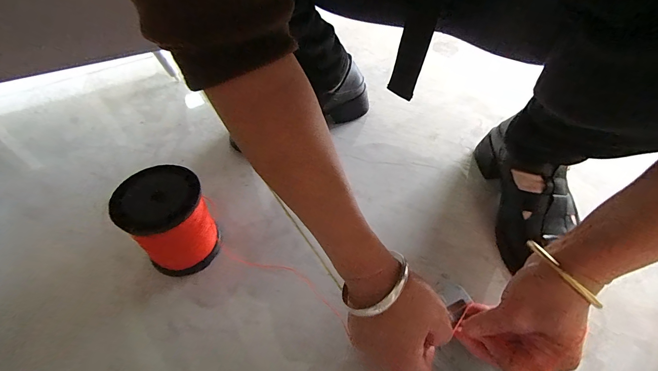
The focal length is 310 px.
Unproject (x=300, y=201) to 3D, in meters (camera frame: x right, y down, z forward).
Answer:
(-0.023, 0.012, 0.244)

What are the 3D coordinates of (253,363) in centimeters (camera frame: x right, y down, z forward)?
(-7.8, 18.3, 32.1)

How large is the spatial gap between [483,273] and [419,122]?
0.928ft

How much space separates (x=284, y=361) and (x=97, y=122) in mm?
546

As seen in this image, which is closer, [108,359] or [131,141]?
[108,359]

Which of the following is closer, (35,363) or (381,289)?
(381,289)

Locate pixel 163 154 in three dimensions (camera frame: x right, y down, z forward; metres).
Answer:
(-0.274, -0.051, 0.514)

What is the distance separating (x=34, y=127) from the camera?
0.570 metres

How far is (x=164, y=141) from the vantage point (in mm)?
532

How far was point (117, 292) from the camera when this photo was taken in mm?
377

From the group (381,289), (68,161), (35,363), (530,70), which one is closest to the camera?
(381,289)

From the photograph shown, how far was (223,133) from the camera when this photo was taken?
54.7cm

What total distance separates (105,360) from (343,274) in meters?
0.274

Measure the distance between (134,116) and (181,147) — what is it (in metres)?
0.148

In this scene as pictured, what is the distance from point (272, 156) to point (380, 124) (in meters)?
0.377

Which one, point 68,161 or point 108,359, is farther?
point 68,161

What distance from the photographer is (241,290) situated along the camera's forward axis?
0.365 m

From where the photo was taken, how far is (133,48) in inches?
20.76

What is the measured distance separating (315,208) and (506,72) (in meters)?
0.528

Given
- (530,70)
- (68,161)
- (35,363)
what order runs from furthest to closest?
(530,70) > (68,161) > (35,363)

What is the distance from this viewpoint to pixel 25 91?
0.635 meters

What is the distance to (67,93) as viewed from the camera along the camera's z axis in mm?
642

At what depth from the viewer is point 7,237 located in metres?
0.412
